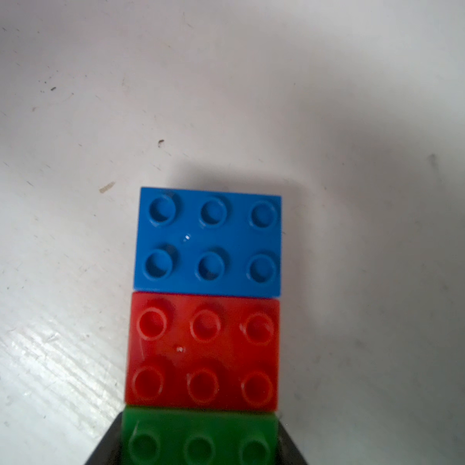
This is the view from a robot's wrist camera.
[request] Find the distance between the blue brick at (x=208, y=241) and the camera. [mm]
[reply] 80 millimetres
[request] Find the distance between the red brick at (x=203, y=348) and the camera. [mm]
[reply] 76 millimetres
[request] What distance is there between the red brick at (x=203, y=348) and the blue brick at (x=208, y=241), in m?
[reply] 0.029 metres
